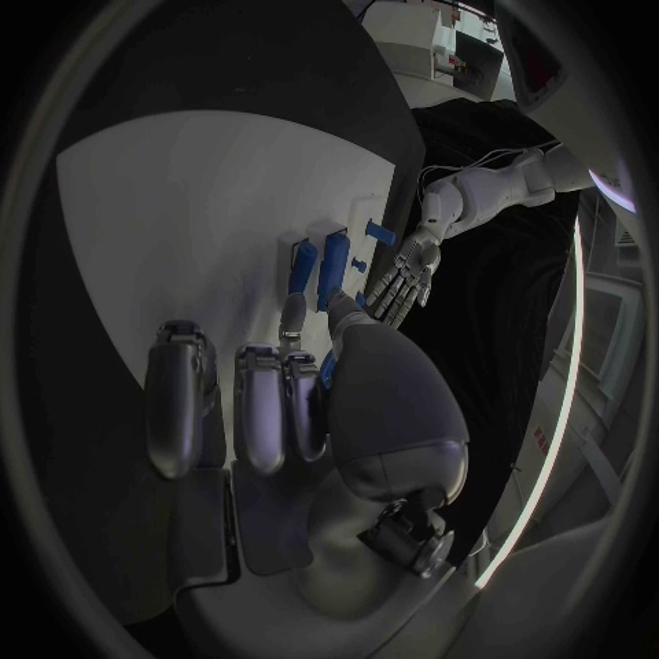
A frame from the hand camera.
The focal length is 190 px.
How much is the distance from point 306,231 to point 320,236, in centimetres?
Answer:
1.6 cm
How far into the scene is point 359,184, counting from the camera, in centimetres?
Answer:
19.6 cm
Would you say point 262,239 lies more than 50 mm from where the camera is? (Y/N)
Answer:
Y
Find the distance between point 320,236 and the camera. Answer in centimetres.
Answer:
16.1 cm
